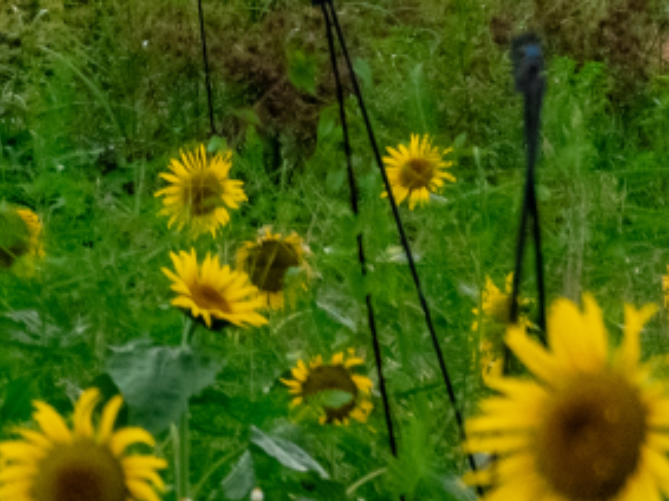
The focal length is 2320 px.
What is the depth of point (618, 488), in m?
1.366
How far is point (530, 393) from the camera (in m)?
1.352
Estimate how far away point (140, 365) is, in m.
2.012
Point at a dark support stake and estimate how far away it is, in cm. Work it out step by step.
Position in the image: (533, 145)
Opposite edges: (528, 34), (542, 339)
Size in the image = sqrt((542 - 528)**2 + (339 - 34)**2) = 305 px
Real size ~ 21.9 cm
Distance from the camera = focal length * real size / size in the image = 2320 * 21.9 / 305 = 166.6 cm
